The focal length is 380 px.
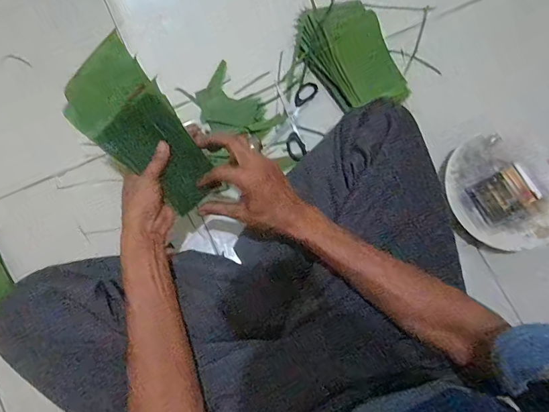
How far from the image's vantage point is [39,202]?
59.8cm

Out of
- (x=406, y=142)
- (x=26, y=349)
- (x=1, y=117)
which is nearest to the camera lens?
(x=26, y=349)

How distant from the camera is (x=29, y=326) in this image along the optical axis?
39.0 centimetres

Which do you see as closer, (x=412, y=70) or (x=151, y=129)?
(x=151, y=129)

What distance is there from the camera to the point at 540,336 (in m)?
0.37

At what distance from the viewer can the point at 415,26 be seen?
750mm

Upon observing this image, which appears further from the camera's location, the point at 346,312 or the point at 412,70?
the point at 412,70

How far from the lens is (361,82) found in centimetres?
67.1

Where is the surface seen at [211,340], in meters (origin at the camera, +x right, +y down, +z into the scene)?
(-0.079, 0.168, 0.464)

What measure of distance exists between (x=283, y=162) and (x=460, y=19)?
62.7 cm

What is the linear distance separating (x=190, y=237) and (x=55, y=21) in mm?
492

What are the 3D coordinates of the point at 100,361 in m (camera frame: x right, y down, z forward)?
(-0.192, 0.172, 0.399)

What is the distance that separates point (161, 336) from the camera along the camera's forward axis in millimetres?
406

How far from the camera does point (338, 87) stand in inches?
26.43

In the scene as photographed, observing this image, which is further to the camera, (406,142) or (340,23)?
(340,23)

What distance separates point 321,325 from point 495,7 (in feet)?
2.71

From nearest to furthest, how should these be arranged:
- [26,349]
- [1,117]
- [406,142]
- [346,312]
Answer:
[26,349] → [346,312] → [406,142] → [1,117]

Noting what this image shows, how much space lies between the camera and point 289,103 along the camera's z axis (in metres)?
0.68

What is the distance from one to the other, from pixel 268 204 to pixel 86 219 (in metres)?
0.34

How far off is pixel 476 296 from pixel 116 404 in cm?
57.9

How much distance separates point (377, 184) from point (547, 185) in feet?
1.02

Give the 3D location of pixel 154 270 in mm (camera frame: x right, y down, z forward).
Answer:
(-141, 75, 429)

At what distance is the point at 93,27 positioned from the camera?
0.68 m
